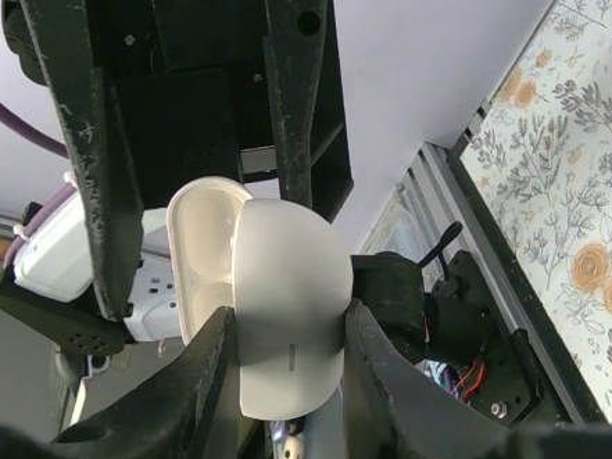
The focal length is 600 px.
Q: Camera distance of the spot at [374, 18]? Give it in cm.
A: 69.7
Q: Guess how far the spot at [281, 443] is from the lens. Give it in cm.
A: 96.9
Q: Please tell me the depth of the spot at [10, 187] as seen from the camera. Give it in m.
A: 0.794
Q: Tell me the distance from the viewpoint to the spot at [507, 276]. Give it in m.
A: 0.574
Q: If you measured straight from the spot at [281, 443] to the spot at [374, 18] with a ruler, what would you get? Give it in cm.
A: 66.1
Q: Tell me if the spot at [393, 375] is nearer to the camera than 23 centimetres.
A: Yes.
